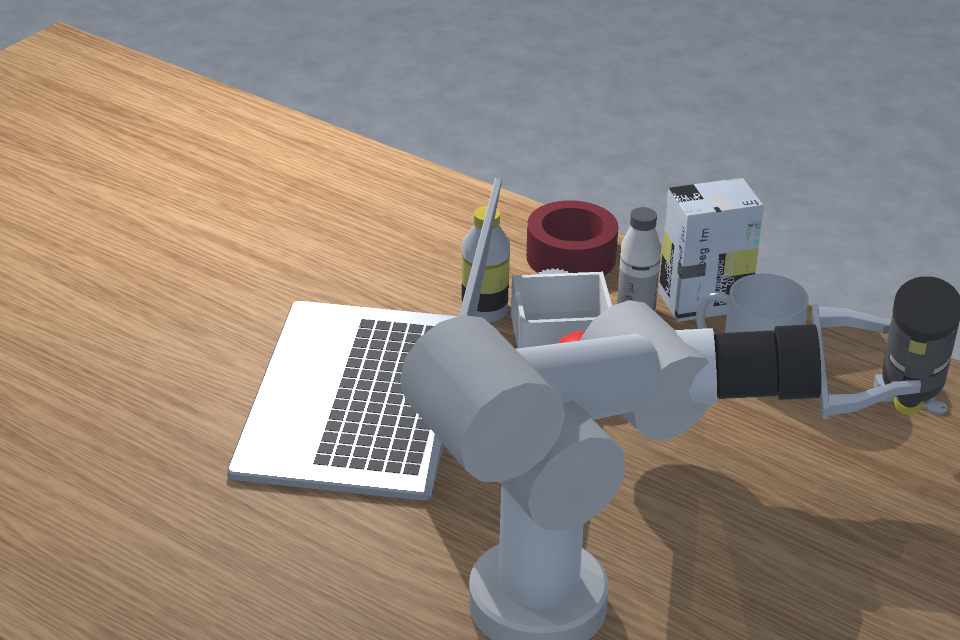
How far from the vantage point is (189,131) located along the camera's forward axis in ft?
8.322

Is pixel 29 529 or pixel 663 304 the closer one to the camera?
pixel 29 529

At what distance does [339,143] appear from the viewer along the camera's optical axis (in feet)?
8.261

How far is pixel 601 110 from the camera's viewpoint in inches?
159.14

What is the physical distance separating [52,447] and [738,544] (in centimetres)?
72.8

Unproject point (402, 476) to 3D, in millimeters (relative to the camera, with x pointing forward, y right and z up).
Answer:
(1943, -80, -162)

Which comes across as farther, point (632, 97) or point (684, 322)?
point (632, 97)

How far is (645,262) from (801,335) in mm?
296

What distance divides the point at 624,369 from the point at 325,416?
1.272 feet

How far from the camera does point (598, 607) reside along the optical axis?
1.763 m

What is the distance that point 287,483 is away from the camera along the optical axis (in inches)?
76.43

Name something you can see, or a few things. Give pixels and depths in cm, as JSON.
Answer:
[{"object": "bottle", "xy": [640, 259], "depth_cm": 213.5}]

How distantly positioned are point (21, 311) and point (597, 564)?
0.793 metres

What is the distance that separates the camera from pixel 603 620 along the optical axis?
5.856ft

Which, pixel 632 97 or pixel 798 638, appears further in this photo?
pixel 632 97

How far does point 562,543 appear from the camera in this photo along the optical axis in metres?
1.715

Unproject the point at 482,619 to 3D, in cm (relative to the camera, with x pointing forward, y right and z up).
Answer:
(176.5, 0.2, -28.2)

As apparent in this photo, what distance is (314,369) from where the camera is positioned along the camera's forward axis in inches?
82.27
